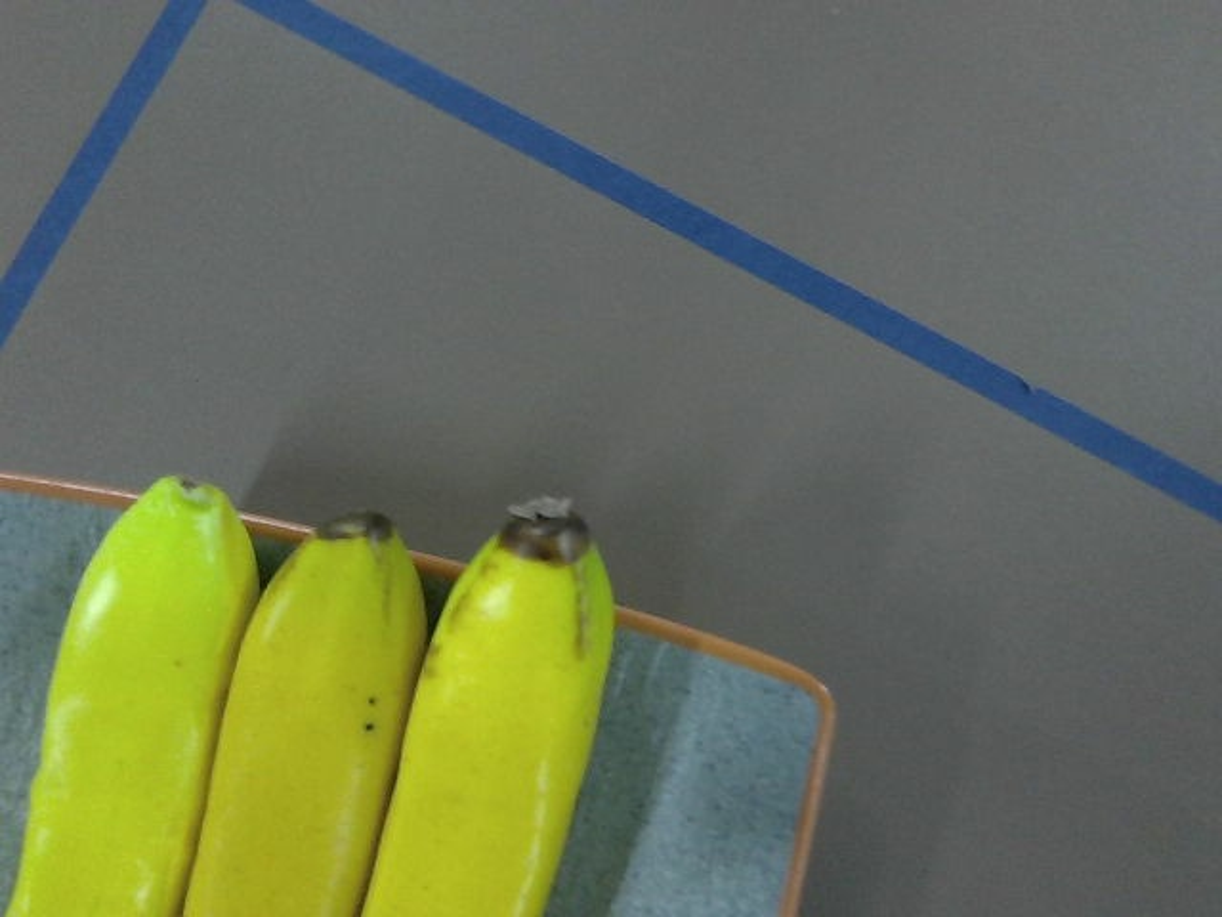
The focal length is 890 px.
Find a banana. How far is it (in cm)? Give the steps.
Pixel: (167, 591)
Edges: (49, 686), (216, 726)
Size in pixels = sqrt((216 - 49)^2 + (726 - 686)^2) = 172 px
Real size: about 3.4 cm
Distance = focal length * real size / size in pixels = 890 * 3.4 / 172 = 17.6 cm
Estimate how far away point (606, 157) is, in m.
0.26
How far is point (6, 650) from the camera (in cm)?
19.2
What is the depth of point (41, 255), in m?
0.25
